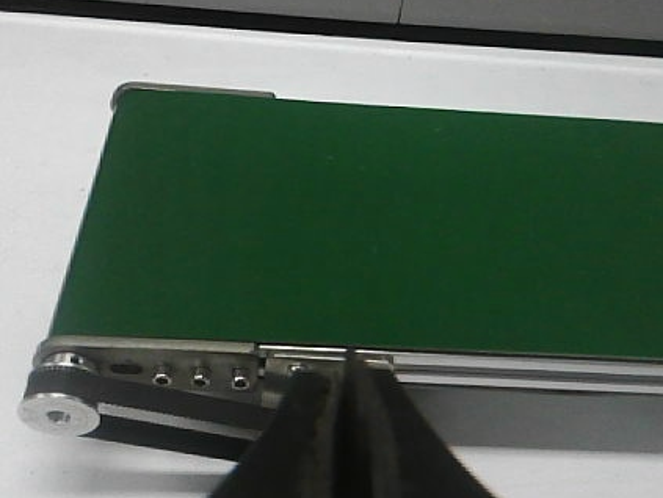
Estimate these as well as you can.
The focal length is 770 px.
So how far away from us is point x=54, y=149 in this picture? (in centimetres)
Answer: 45.1 centimetres
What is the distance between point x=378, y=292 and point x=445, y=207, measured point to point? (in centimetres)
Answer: 6.0 centimetres
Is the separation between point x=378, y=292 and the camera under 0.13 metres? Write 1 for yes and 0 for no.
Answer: 0
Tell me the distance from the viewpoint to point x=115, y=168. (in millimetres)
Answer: 348 millimetres
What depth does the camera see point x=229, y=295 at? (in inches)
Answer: 12.0 inches
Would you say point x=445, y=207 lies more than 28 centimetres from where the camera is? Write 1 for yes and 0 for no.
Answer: 1
